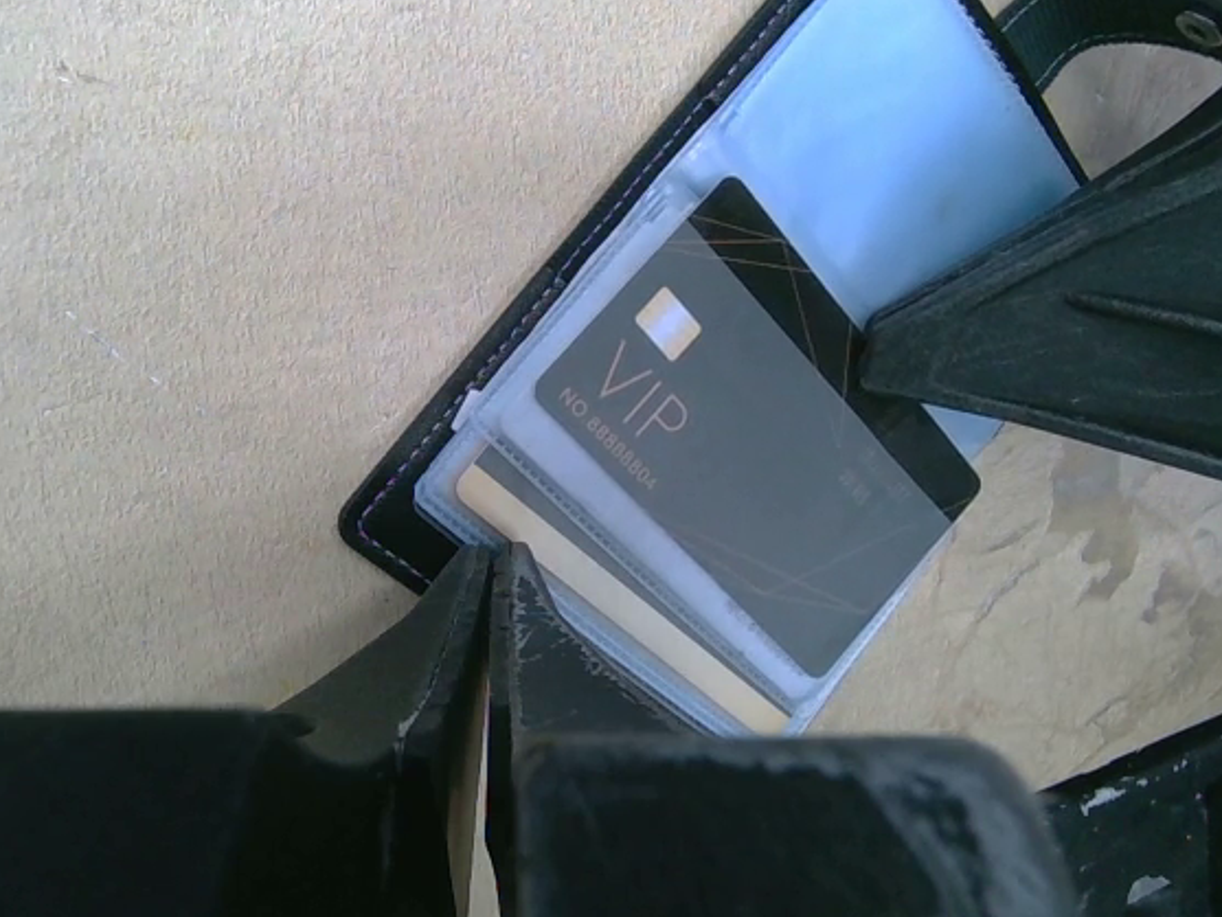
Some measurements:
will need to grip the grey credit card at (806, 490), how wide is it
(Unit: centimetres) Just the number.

5.2

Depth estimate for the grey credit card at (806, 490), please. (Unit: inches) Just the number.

6.6

